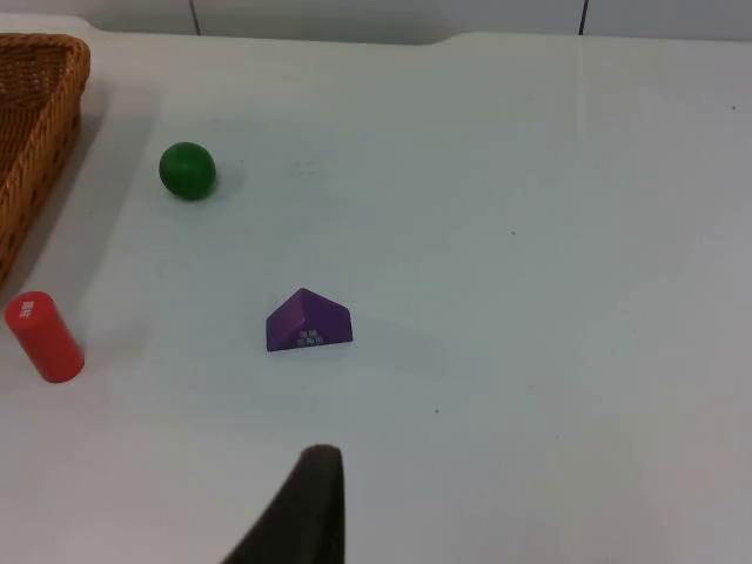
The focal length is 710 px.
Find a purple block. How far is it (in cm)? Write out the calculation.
Pixel: (309, 320)
Edges: (267, 322), (349, 312)
Apparent size = √((349 - 267)² + (322 - 312)²) = 83 px
Actual size ≈ 5.6 cm
Distance = focal length × actual size / apparent size = 710 × 5.6 / 83 = 47.9 cm
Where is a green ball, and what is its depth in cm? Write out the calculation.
Pixel: (186, 163)
Edges: (161, 157), (212, 183)
Apparent size = √((212 - 161)² + (183 - 157)²) = 57 px
Actual size ≈ 4.3 cm
Distance = focal length × actual size / apparent size = 710 × 4.3 / 57 = 53.6 cm
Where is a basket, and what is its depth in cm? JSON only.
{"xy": [42, 67], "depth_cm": 62.7}
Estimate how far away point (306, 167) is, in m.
0.607
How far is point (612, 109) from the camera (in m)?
0.641
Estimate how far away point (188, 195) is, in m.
0.571
